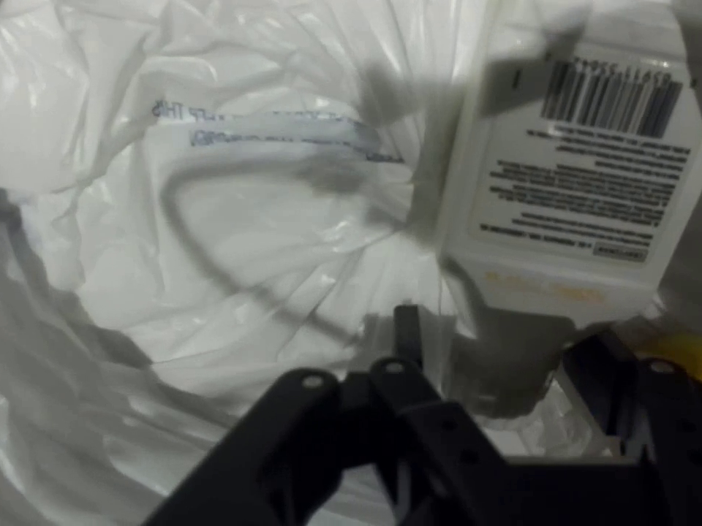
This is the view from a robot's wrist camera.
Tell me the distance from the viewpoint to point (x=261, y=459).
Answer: 9.5 cm
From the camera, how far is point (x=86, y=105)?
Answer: 16.2 cm
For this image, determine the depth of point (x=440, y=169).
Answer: 14.9 cm
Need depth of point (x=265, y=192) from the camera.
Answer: 16.2 cm
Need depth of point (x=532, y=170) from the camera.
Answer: 11.7 cm
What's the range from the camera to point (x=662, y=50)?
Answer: 10.3 cm
